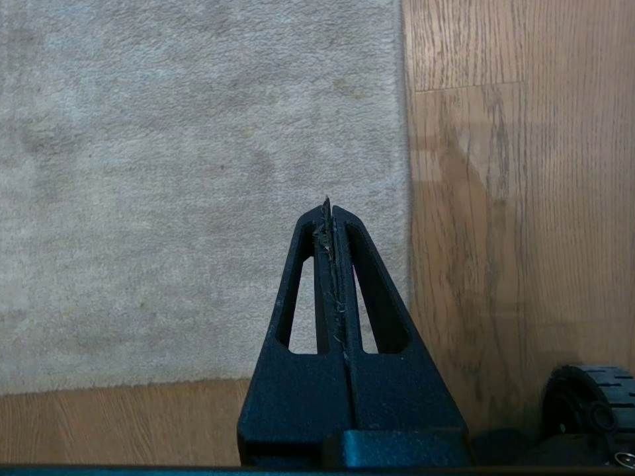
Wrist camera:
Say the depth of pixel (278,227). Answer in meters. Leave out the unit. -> 0.530
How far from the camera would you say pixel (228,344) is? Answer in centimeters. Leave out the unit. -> 55.3
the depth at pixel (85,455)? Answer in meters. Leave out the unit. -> 0.591
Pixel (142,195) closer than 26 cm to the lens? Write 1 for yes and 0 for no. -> 0
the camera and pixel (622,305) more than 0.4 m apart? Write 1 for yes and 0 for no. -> 1
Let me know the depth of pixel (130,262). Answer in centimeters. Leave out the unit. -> 53.6
